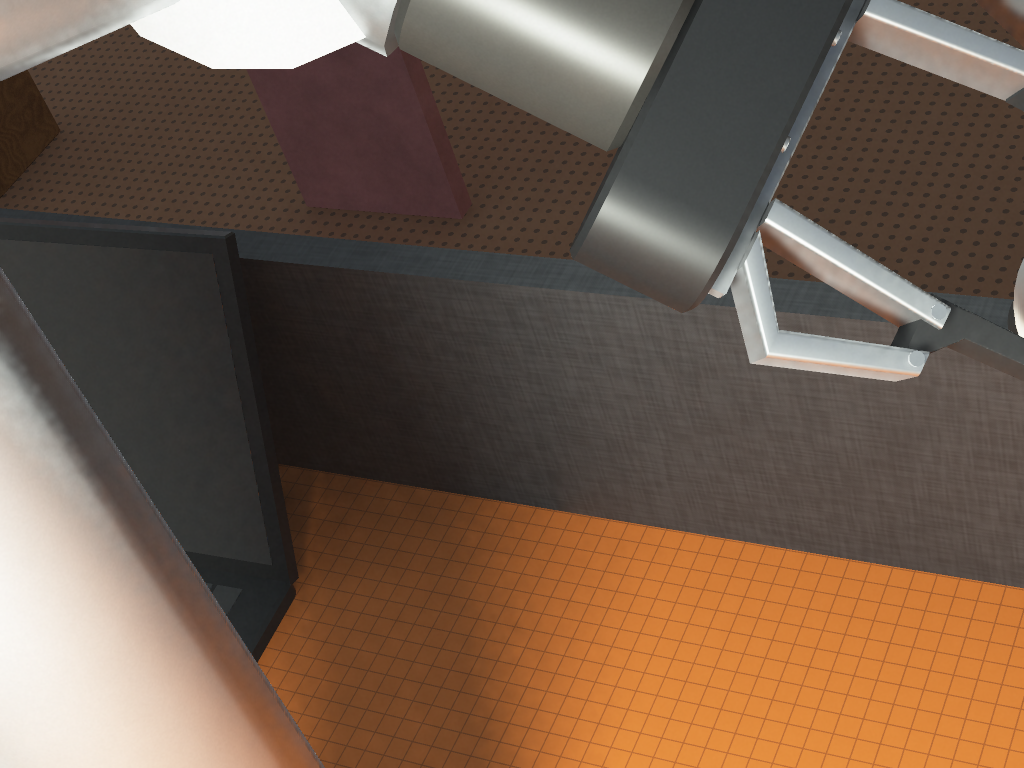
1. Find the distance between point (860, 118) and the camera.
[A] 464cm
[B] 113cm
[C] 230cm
[C] 230cm
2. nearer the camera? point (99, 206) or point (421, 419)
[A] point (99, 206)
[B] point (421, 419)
[B] point (421, 419)
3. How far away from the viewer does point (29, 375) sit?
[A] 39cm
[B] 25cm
[A] 39cm
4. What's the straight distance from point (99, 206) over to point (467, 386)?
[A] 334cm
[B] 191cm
[B] 191cm
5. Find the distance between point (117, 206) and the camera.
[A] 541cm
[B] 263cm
[B] 263cm
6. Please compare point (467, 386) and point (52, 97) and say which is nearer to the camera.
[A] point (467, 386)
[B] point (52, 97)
[A] point (467, 386)
